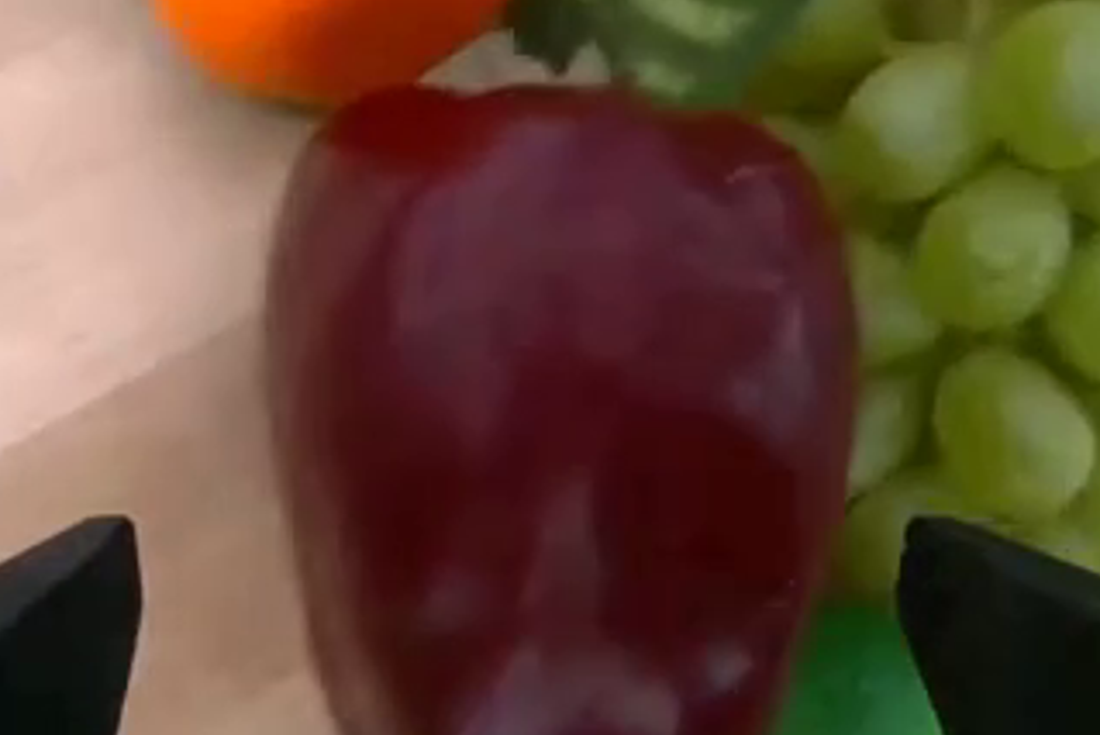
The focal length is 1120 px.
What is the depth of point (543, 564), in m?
0.103
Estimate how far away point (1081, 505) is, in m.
0.137
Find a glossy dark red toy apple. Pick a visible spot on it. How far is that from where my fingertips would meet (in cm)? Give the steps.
Where the fingertips would meet: pixel (515, 578), depth ≈ 11.0 cm
Glossy dark red toy apple: pixel (560, 322), depth ≈ 10.1 cm
Ahead = object depth - fingertip depth = 10.1 - 11.0 = -0.9 cm
Right of the fingertips ≈ 0.3 cm
Down from the fingertips ≈ -2.4 cm
Distance = sqrt(ahead^2 + right^2 + down^2) = sqrt((-0.9)^2 + 0.3^2 + (-2.4)^2) = 2.6 cm
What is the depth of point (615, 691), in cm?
10.6
